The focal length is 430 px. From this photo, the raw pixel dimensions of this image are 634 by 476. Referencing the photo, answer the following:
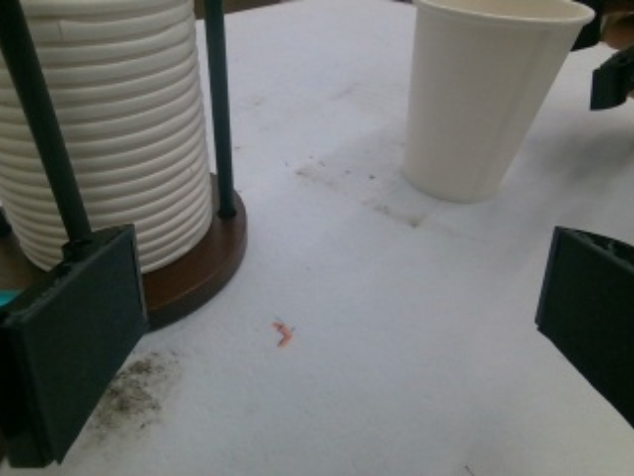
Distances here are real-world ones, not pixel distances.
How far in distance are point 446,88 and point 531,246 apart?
0.275 feet

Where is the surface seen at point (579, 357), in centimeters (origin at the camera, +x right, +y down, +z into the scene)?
(4.9, 2.3, 8.2)

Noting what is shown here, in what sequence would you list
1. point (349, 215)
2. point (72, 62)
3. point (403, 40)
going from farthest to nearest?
point (403, 40) → point (349, 215) → point (72, 62)

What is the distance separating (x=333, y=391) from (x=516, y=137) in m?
0.15

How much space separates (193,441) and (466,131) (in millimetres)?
170

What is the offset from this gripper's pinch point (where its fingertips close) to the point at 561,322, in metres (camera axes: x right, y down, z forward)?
(0.043, 0.009, -0.028)

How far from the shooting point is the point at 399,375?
14.5 centimetres

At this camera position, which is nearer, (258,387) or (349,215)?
(258,387)

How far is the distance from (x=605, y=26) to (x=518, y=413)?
0.824 feet

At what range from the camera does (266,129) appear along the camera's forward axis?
0.916 ft

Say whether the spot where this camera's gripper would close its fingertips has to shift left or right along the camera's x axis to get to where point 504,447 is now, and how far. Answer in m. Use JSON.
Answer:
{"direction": "right", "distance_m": 0.050}

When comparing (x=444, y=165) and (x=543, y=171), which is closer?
(x=444, y=165)

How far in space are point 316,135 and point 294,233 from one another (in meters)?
0.10

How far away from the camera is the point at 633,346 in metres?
0.07

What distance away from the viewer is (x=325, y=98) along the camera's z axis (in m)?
0.33

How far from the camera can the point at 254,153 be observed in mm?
253

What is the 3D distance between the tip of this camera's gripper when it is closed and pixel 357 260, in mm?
75

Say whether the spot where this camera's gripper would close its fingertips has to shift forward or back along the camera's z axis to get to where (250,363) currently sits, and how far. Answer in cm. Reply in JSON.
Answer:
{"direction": "forward", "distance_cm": 2.9}

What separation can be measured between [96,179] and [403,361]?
116mm

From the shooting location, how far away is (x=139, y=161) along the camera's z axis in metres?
0.13

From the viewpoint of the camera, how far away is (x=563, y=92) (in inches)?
14.90

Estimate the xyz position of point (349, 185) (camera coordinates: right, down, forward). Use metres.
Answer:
(0.017, -0.028, 0.234)

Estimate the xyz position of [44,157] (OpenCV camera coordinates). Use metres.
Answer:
(-0.067, -0.020, 0.103)

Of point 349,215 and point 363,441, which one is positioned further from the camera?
point 349,215

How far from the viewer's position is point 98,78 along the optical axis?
11.1cm

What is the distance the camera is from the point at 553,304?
0.09 m

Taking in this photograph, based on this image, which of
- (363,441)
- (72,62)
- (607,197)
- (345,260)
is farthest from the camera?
(607,197)
